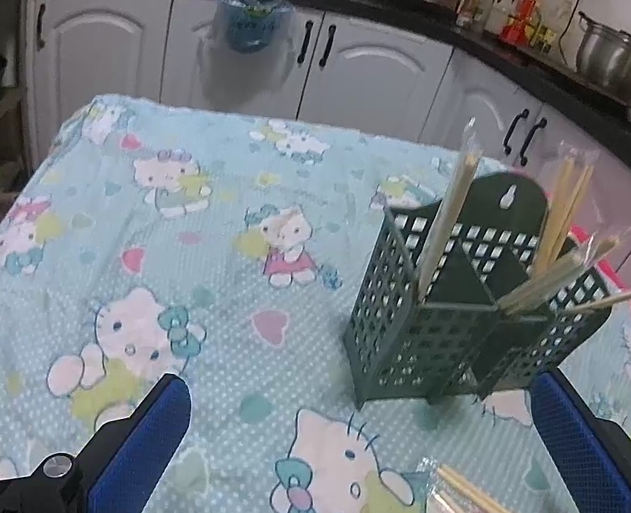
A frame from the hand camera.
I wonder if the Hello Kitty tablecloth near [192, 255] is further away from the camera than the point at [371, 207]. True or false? false
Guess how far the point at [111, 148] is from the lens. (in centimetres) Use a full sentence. In this image, the depth of the point at [111, 148] is roughly 46.0 cm.
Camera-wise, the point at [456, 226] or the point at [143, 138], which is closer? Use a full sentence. Between the point at [456, 226] and the point at [143, 138], the lens is nearest to the point at [456, 226].
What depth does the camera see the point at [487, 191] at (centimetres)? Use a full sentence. The camera is separated from the point at [487, 191] by 26.4 cm.
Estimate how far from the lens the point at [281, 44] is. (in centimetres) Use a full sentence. The camera is separated from the point at [281, 44] by 104.4 cm.
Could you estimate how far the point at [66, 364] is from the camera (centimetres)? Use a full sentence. From the lens, the point at [66, 364] is about 24.8 cm away.
